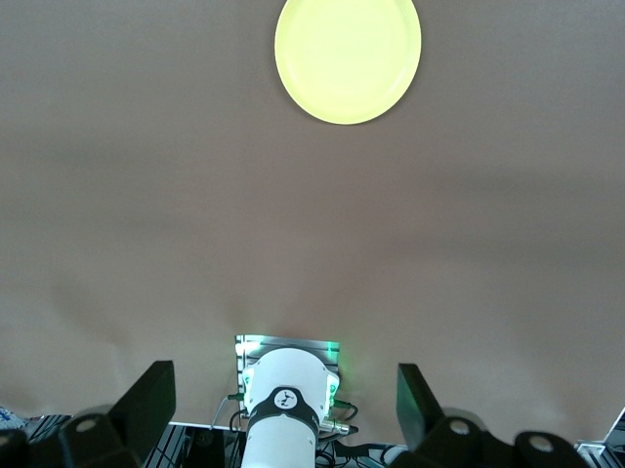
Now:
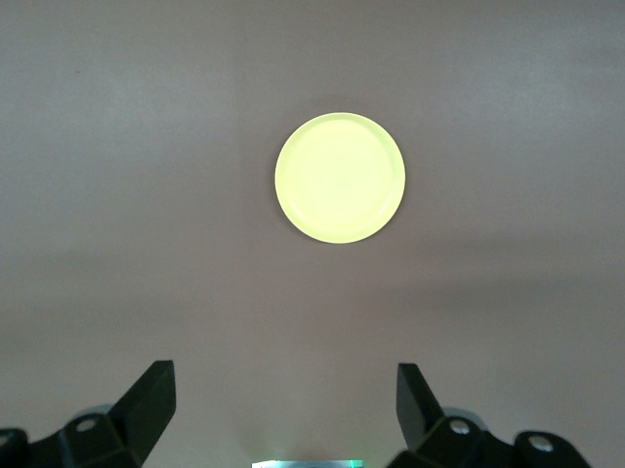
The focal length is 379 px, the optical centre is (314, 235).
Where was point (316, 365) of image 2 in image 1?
[304, 250]
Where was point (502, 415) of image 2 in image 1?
[478, 316]
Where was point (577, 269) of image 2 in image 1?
[586, 180]
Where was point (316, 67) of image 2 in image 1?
out of view
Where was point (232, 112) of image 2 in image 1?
out of view
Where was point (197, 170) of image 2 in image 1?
[189, 24]
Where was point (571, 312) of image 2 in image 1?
[568, 224]
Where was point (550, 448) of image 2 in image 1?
on the gripper
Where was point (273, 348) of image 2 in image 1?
[262, 230]
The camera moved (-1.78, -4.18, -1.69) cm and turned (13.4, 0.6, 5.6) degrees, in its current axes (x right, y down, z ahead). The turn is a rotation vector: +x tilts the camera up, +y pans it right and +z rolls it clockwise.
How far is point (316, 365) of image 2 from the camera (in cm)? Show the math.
Match in image 1: (304, 250)
Lens distortion: small
With the camera's turn undone = (304, 250) rotated by (-13.4, -0.6, -5.6) degrees = (306, 342)
Disparity in y = 342 - 365 = -23 px
Pixels from centre = 342 - 235 = 107 px
Depth = (focal length · move down - pixels from centre · move ahead) / disparity = (379 · (-4.18) - 107 · (-1.69)) / (-23) = (-1584.22 - (-180.83)) / (-23) = -1403.39 / (-23) = 61.0 cm
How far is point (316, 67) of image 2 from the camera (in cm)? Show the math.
Match in image 1: out of view, so can't triangulate
Depth ≈ 52.1 cm
